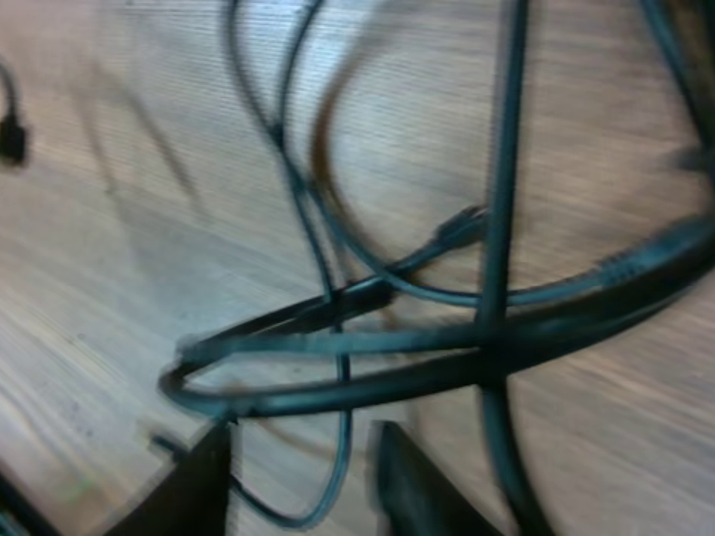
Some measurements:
Input: Tell me: the point at 398,280 or the point at 493,88, which is nearer the camera?
Output: The point at 493,88.
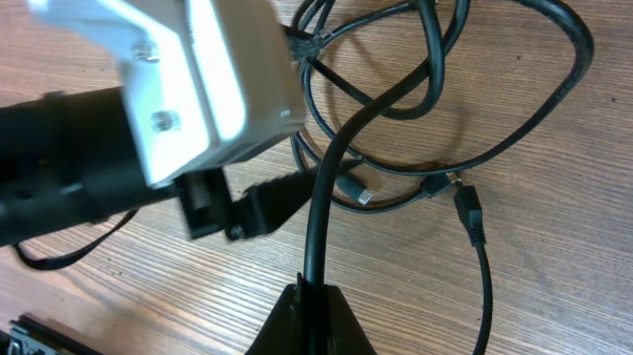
Input: Tell me: the point at 211,3 or the point at 388,36, which is nearer the camera?
Output: The point at 211,3.
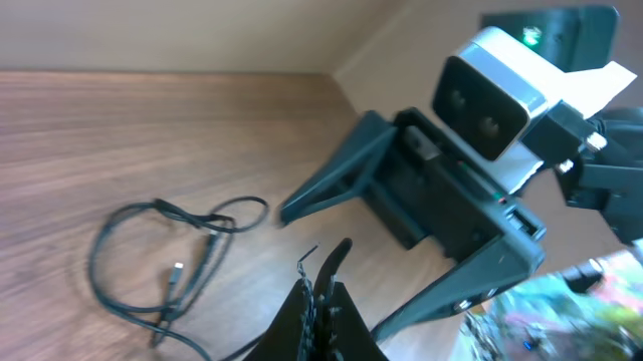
Input: Tell me: the point at 336,128 or the point at 518,112, which is nearer the camera?
Output: The point at 518,112.
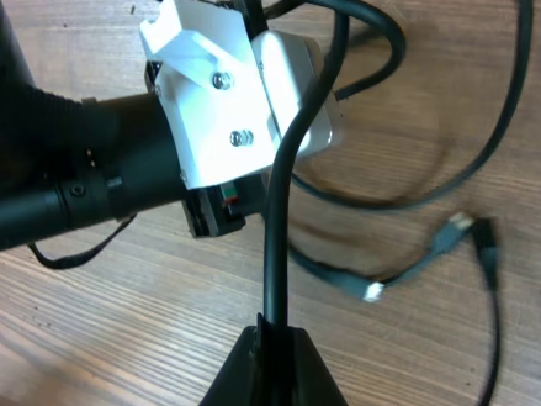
Input: Tell me: the point at 322,162 or the point at 269,319, which is nearer the camera?
Output: The point at 269,319.
